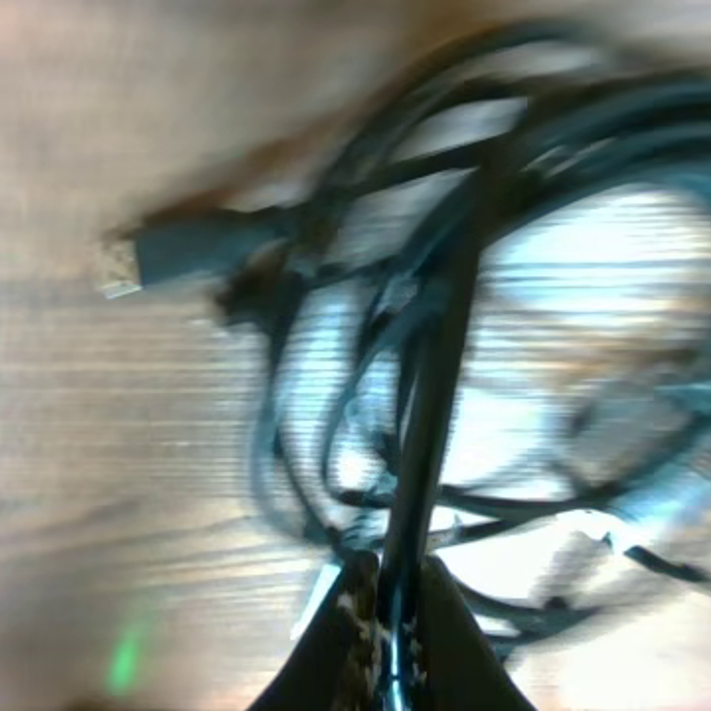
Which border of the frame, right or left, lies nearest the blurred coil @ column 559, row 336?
right
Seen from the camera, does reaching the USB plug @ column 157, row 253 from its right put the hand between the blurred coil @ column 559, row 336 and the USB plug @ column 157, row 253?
yes
